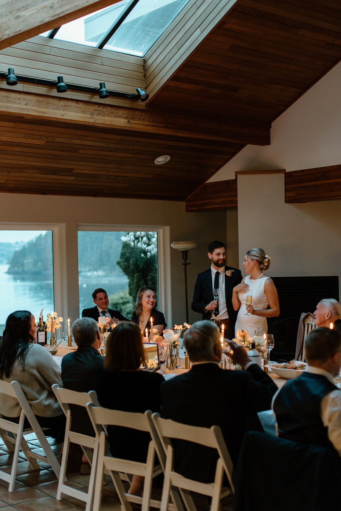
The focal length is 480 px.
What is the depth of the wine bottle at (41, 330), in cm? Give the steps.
Edge pixels: (41, 315), (41, 345)
True size: about 28.0 cm
Size in pixels = 345 - 315 = 30 px
Depth = focal length * true size / size in pixels = 480 * 28.0 / 30 = 448.0 cm
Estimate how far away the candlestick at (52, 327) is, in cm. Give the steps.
Edge pixels: (51, 312), (52, 346)
True size: about 31.7 cm
Size in pixels = sqrt((52 - 51)^2 + (346 - 312)^2) = 34 px
Depth = focal length * true size / size in pixels = 480 * 31.7 / 34 = 447.5 cm
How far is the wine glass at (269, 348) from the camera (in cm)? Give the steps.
Edge pixels: (268, 333), (268, 363)
True size: about 19.8 cm
Size in pixels = 363 - 333 = 30 px
Depth = focal length * true size / size in pixels = 480 * 19.8 / 30 = 316.8 cm
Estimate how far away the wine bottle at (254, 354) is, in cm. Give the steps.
Edge pixels: (251, 344), (261, 365)
True size: about 14.9 cm
Size in pixels = sqrt((261 - 251)^2 + (365 - 344)^2) = 23 px
Depth = focal length * true size / size in pixels = 480 * 14.9 / 23 = 311.0 cm
